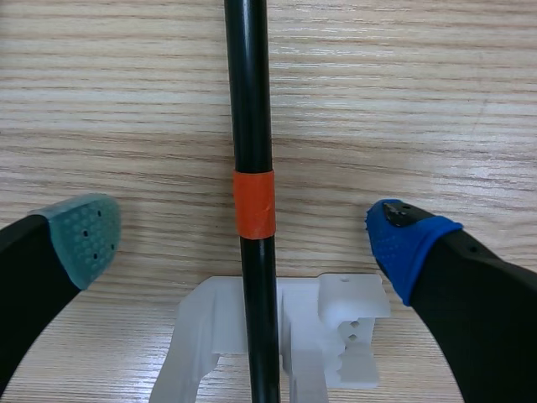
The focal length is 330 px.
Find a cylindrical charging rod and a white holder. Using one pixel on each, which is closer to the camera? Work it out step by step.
Cylindrical charging rod: pixel (245, 14), depth ≈ 8.3 cm
White holder: pixel (329, 311), depth ≈ 12.8 cm
Depths: 8.3 < 12.8
Answer: cylindrical charging rod
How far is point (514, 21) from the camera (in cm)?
10.6
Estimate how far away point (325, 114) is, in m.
0.119
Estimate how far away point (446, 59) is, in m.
0.111
